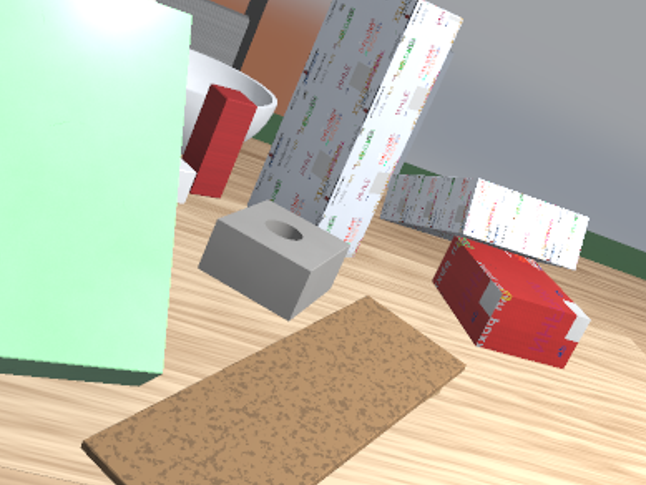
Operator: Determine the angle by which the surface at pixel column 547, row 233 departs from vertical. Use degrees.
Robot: 21
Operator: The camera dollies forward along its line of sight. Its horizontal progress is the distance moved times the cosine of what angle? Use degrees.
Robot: 20
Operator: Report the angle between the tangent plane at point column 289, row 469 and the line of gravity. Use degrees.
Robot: 79
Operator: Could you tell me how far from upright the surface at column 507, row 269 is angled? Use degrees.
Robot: 90
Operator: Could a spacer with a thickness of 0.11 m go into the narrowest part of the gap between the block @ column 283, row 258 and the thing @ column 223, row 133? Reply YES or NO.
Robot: NO.
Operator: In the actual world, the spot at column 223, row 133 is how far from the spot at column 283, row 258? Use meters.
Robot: 0.16
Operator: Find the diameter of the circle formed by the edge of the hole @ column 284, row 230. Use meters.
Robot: 0.03
